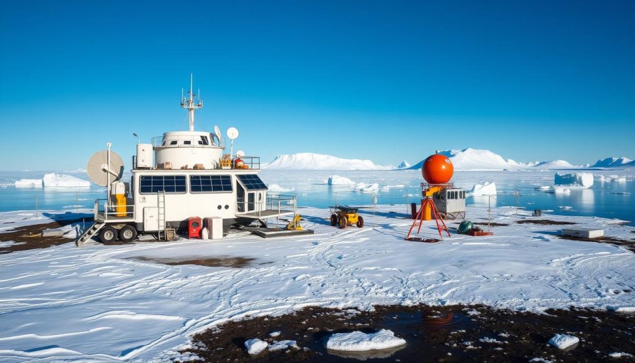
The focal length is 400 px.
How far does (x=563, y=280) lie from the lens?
1104 centimetres

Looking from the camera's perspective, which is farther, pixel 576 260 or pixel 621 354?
pixel 576 260

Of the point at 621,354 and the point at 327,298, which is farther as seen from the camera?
the point at 327,298

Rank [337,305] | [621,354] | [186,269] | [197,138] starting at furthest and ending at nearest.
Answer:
[197,138]
[186,269]
[337,305]
[621,354]

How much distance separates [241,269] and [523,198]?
160 ft

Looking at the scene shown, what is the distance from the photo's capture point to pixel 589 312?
8.71 meters

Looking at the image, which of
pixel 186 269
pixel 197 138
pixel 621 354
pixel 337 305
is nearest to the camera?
pixel 621 354

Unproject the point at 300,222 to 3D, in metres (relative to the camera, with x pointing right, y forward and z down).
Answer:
(-1.03, 24.31, 2.46)

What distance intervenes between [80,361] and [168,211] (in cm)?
1264

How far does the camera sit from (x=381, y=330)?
7777 mm

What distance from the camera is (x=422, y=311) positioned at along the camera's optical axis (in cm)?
888

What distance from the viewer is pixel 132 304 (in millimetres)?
9164

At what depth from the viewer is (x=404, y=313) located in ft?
28.8

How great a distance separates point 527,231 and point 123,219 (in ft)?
63.1

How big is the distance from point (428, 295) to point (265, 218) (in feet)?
41.0

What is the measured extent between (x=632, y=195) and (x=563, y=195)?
8018mm

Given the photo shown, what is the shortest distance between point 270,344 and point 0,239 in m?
17.8

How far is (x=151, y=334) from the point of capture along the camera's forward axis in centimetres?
760

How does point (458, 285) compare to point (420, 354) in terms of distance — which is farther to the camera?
point (458, 285)

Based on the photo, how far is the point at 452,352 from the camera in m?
6.92

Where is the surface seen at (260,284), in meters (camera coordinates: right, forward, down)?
(-1.54, 10.94, 2.79)

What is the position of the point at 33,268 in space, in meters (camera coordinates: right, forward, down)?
(-9.00, 12.80, 2.75)

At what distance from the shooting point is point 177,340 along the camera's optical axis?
287 inches
